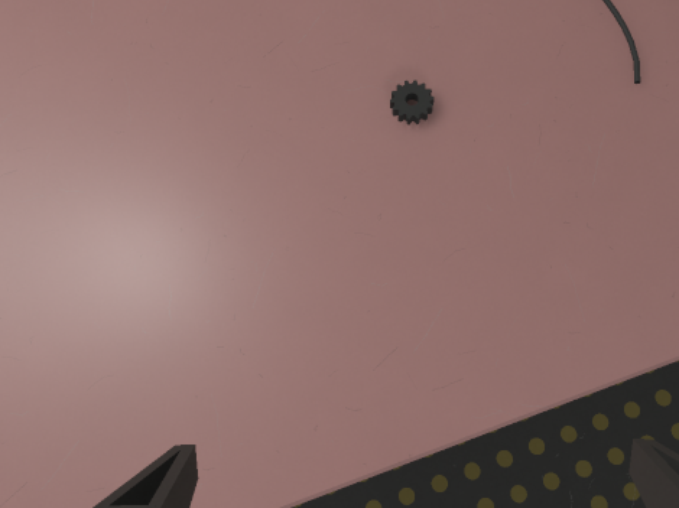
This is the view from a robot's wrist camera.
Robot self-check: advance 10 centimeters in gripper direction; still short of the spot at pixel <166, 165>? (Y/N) Y
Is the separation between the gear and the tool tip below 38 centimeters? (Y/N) Y
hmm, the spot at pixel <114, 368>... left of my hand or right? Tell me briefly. left
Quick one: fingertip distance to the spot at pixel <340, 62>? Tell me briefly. The gap is 31.9 centimeters.
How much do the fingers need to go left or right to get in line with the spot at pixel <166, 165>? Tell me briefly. Estimate: 12.3 centimeters left.
